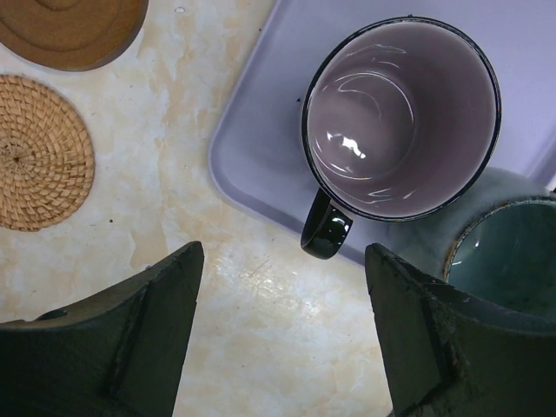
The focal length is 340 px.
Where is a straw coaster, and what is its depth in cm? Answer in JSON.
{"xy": [39, 152], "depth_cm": 23.2}
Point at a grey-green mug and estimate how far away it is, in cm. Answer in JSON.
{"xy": [512, 261], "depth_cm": 21.9}
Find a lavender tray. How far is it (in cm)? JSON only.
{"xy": [261, 148], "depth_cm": 23.5}
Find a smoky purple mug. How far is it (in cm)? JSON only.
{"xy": [400, 117], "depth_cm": 22.4}
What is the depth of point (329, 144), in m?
0.233
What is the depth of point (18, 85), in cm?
22.3
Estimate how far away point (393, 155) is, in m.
0.229
